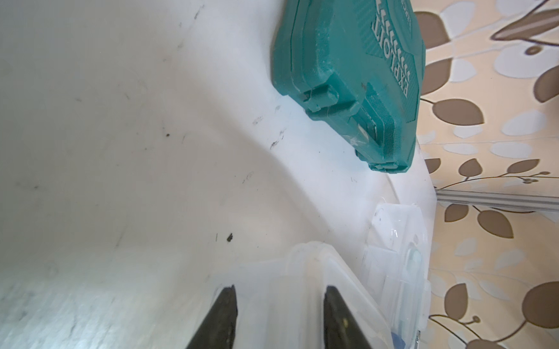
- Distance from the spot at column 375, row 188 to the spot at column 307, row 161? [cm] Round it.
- They're about 19 cm apart.
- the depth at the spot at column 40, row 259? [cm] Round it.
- That's 9 cm.
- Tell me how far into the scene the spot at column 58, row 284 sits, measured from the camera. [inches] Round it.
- Close to 4 in.
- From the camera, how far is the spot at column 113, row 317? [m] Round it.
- About 0.11 m.
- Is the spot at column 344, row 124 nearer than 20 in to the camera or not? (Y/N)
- Y
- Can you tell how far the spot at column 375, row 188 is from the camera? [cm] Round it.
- 35 cm, roughly.
